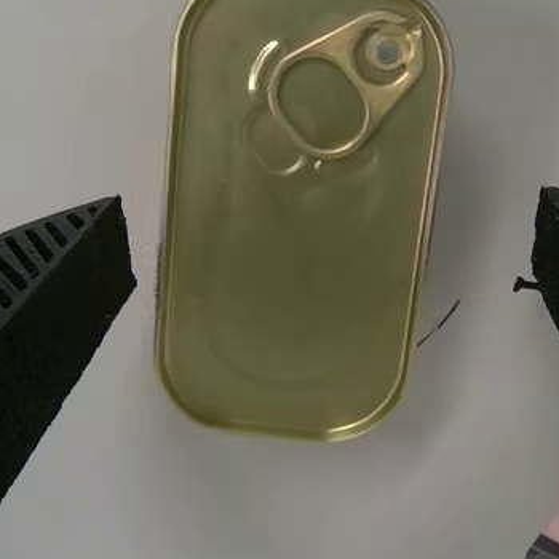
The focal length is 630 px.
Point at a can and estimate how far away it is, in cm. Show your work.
Position in the image: (312, 72)
Edges: (167, 184), (430, 219)
Apparent size = √((430 - 167)² + (219 - 184)²) = 265 px
True size ≈ 5.8 cm
Distance = focal length · true size / apparent size = 630 · 5.8 / 265 = 13.8 cm
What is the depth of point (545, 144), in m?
0.189
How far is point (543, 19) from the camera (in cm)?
18.2
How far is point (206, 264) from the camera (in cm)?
14.1
